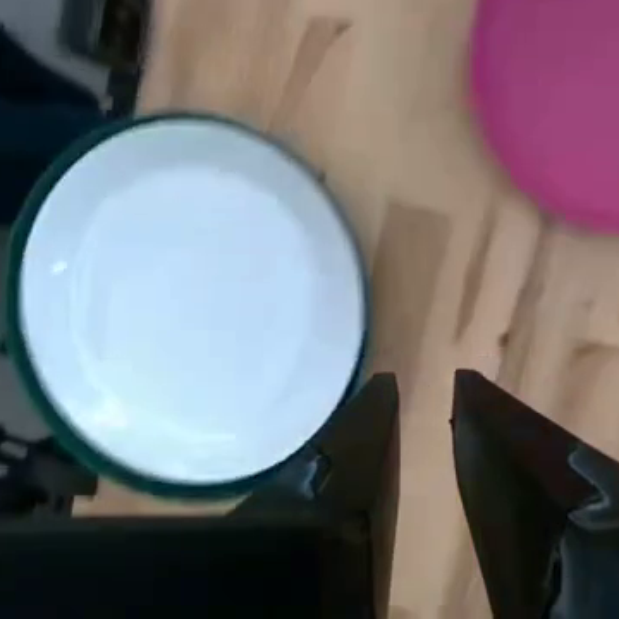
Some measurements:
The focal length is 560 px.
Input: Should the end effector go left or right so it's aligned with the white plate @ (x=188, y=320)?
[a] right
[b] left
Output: [b]
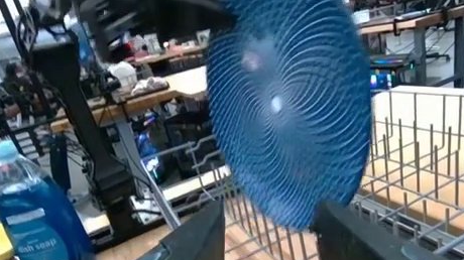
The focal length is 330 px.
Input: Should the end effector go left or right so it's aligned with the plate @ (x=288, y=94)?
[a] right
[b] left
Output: [a]
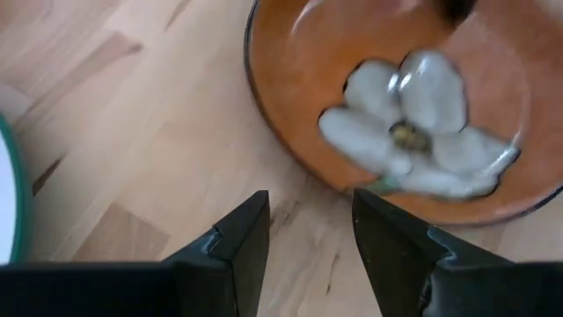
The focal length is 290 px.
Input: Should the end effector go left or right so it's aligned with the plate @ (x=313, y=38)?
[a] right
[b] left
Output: [a]
